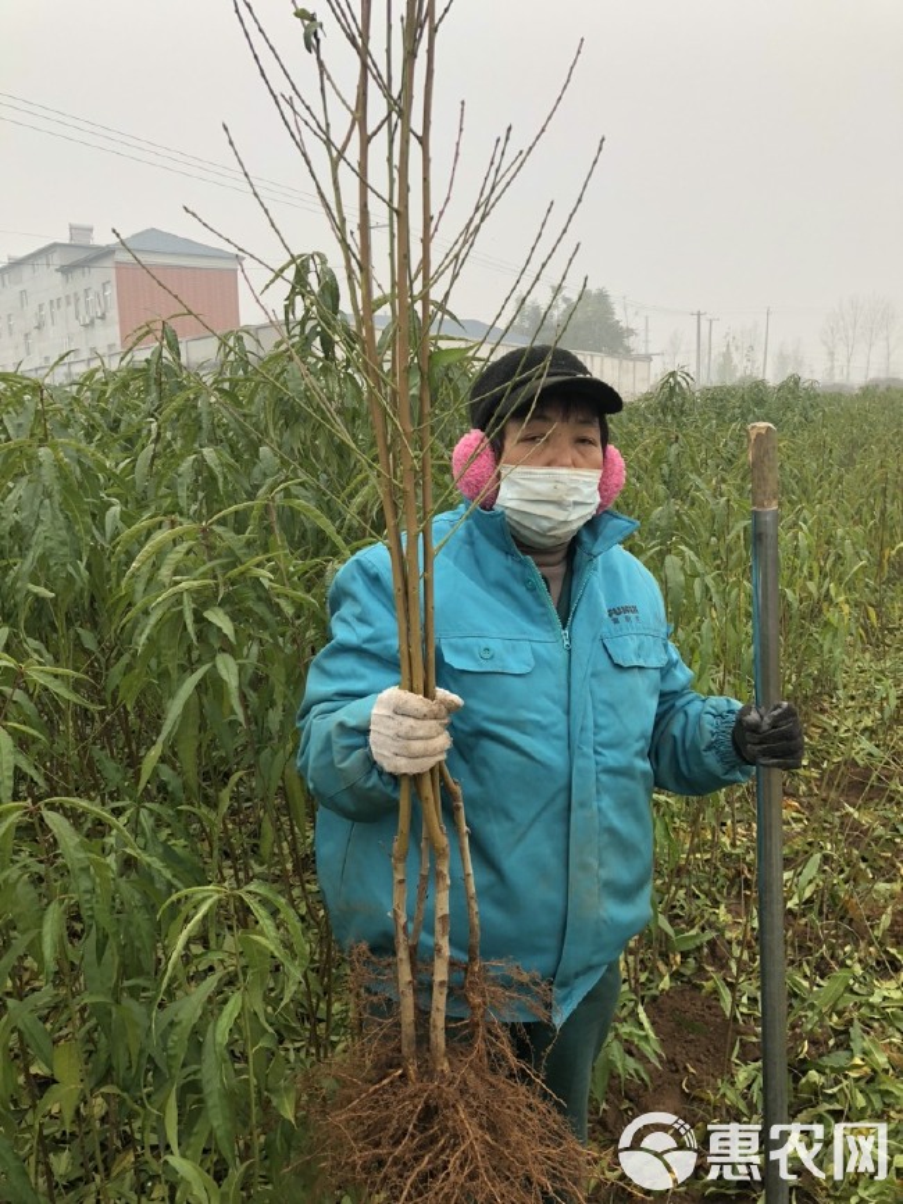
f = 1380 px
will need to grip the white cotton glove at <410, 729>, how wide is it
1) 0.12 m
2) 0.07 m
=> 1)
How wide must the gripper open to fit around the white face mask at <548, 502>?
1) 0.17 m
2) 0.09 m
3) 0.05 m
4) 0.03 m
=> 1)
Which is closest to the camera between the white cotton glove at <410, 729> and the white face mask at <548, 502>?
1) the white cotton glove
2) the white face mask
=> 1)
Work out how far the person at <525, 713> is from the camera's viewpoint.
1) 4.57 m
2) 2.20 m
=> 2)
